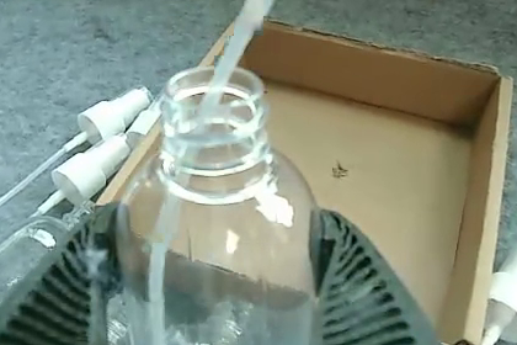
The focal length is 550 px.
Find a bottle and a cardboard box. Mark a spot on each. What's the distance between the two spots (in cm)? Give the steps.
Bottle: pixel (219, 224), depth ≈ 10.4 cm
Cardboard box: pixel (405, 154), depth ≈ 30.0 cm
Difference in the image plane ≈ 9.4 cm
Depth difference = 30.0 − 10.4 = 19.6 cm
Total distance = √(difference in the image plane² + depth difference²) = √(9.4² + 19.6²) = 21.7 cm
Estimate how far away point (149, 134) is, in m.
0.258
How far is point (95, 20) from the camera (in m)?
0.404
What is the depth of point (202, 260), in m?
0.105
